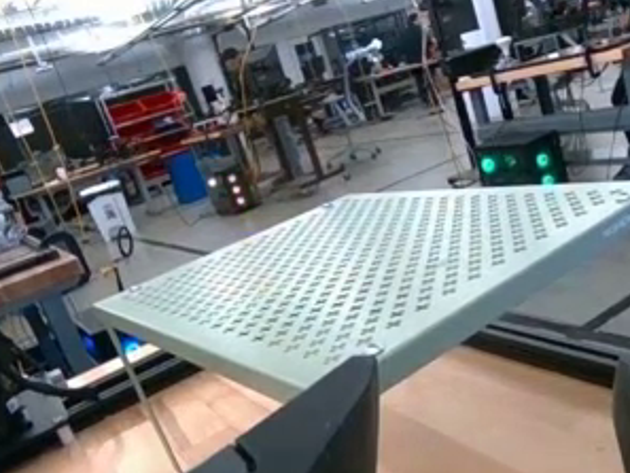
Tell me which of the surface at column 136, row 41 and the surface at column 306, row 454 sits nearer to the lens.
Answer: the surface at column 306, row 454
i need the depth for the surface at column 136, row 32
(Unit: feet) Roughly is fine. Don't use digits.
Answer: fifteen feet
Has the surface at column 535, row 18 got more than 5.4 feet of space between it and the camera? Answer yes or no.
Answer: yes
